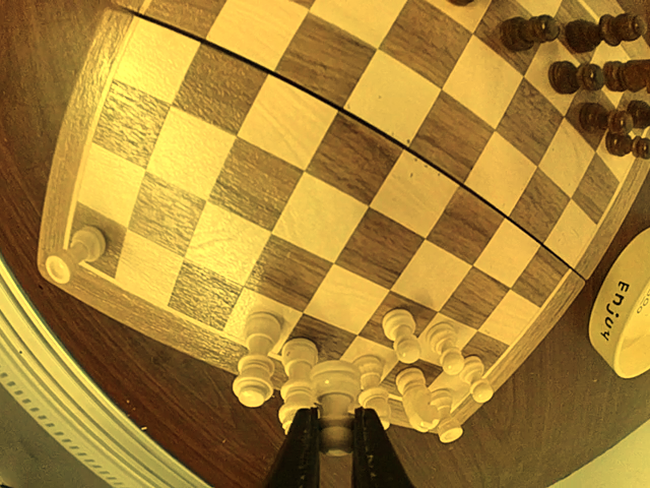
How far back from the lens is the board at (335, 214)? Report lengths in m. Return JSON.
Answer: {"answer_m": 0.144}
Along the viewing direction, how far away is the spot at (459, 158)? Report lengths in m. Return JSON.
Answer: {"answer_m": 0.138}
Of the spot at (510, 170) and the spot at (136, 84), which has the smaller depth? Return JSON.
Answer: {"answer": "spot at (136, 84)"}
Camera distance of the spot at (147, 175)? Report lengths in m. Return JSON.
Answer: {"answer_m": 0.131}
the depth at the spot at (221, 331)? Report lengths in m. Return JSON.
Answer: {"answer_m": 0.163}
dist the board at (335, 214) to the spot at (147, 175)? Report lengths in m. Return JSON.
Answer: {"answer_m": 0.083}
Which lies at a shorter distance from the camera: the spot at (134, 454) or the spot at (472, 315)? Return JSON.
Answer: {"answer": "spot at (472, 315)"}
